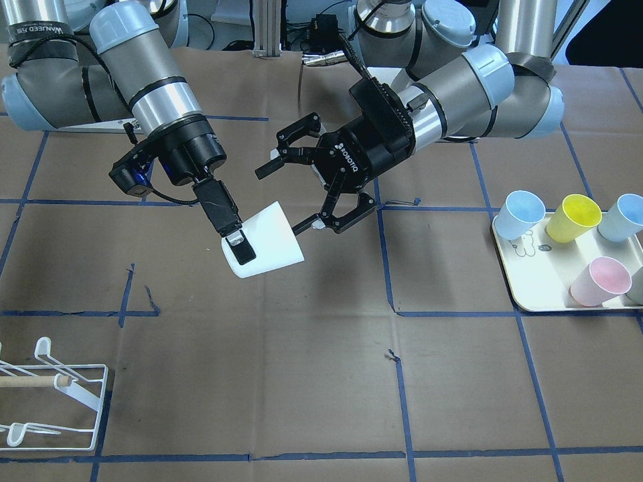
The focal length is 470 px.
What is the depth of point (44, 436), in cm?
73.1
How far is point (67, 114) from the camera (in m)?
0.62
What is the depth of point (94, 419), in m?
0.74
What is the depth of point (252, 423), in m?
0.76
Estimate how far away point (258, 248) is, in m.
0.55
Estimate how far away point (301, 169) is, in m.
1.03
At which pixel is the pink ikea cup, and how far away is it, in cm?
(605, 278), 87.7 cm
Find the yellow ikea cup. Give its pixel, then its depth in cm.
(576, 214), 94.4 cm
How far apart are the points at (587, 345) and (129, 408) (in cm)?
81.5
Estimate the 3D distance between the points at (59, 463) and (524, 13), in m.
0.94
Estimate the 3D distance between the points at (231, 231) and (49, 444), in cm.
48.7
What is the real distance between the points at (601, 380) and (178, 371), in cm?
74.2
